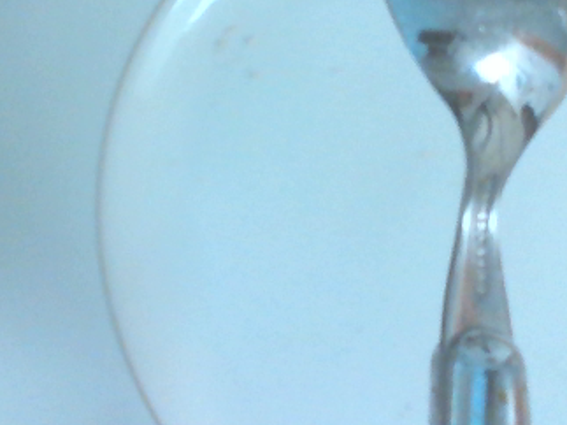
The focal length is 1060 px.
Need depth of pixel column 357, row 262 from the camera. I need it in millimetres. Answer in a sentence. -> Relative to the camera, pixel column 357, row 262 sits at a depth of 233 mm.
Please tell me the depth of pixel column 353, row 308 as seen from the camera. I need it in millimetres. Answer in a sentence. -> The picture puts pixel column 353, row 308 at a depth of 232 mm.
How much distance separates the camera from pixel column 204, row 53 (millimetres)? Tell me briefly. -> Pixel column 204, row 53 sits 235 mm from the camera.
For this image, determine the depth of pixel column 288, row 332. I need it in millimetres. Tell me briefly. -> Pixel column 288, row 332 is at a depth of 231 mm.
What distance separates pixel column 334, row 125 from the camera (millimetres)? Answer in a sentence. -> The camera is separated from pixel column 334, row 125 by 235 mm.
